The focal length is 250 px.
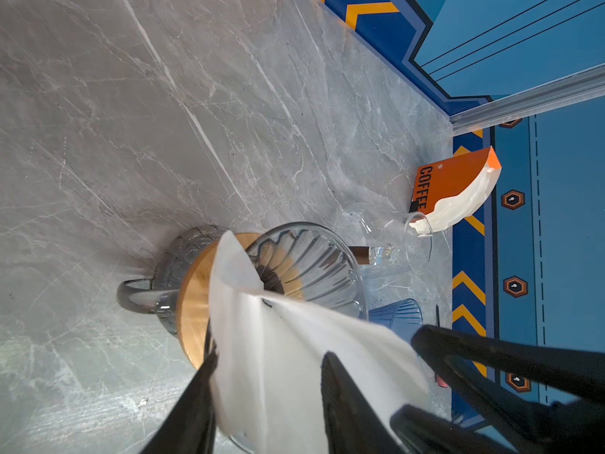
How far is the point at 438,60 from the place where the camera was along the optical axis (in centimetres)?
57.4

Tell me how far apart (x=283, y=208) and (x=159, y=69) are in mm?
199

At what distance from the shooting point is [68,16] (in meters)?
0.19

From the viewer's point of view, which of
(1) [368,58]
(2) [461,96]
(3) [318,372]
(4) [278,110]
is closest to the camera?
(3) [318,372]

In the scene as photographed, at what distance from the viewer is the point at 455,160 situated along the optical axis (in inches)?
21.23

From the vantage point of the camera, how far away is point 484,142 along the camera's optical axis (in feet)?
2.45

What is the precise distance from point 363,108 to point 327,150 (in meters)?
0.13

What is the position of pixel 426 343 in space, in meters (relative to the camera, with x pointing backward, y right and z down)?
(-0.124, 0.055, 0.049)

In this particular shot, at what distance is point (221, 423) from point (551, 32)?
750 millimetres

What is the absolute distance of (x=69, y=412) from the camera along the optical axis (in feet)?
0.61

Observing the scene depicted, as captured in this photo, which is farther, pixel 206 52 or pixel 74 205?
pixel 206 52

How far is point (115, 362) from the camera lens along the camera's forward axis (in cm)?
20.9

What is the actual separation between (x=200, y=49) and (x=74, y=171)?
17.7 centimetres

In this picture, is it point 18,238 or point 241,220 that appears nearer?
point 18,238

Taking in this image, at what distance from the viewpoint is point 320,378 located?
0.10m

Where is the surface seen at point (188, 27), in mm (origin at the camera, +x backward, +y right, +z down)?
(-258, -124, -202)

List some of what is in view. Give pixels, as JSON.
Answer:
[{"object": "glass dripper", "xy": [315, 267]}, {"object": "coffee filter", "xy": [236, 275]}]

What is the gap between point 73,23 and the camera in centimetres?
19.1
